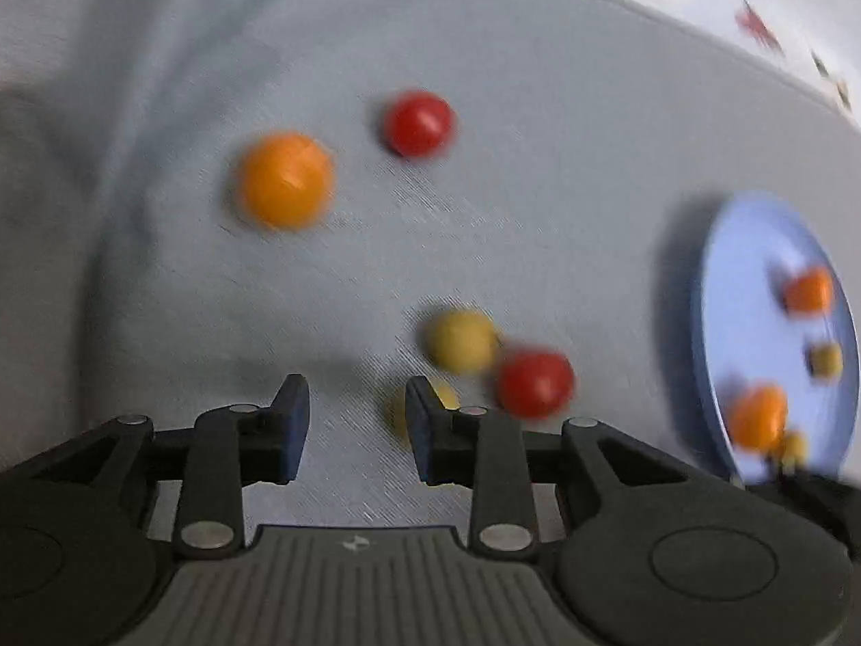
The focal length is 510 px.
Looking at the small orange at [288, 176], how wide is it (centimeters)? Return JSON.
Answer:
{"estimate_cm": 3.7}
Tell me the width of the yellow-green fruit at [462, 342] in the real world. Report lengths in centimeters. Return JSON.
Answer:
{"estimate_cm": 2.8}
what's the real distance the bright red round tomato at [534, 379] to the small orange at [288, 176]
Report lengths in centimeters. Return JSON.
Answer:
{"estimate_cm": 12.4}
Give me the range from the camera to the yellow-green fruit at [462, 342]. Report lengths in centimeters. Return JSON.
Answer:
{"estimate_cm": 19.1}
